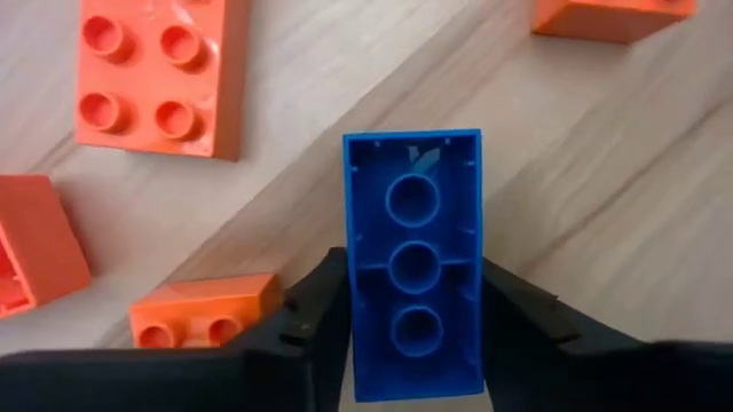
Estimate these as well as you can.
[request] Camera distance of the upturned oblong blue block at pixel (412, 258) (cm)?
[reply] 9.4 cm.
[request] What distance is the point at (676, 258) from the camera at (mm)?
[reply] 113 mm.
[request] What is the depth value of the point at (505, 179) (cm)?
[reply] 10.7 cm.
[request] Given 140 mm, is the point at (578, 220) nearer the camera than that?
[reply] Yes.
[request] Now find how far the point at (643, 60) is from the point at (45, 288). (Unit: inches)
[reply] 6.7 in.
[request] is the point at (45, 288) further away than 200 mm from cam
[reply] No.
